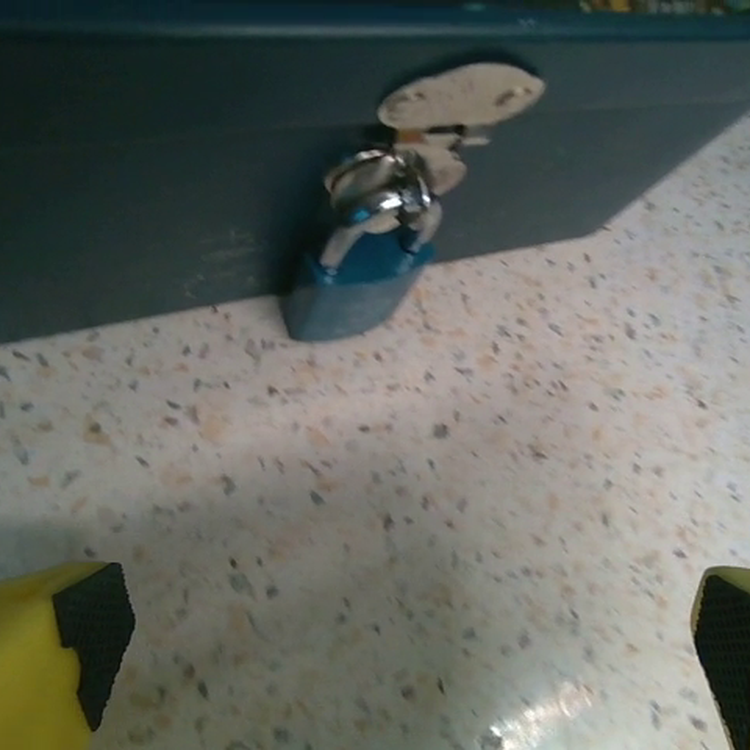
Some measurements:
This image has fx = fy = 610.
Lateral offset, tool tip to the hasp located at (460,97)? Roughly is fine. 6 millimeters right
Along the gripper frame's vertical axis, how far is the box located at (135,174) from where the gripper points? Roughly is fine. 61 millimeters up
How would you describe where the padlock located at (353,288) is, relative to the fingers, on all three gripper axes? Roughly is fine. 10 millimeters left, then 37 millimeters up, then 36 millimeters forward
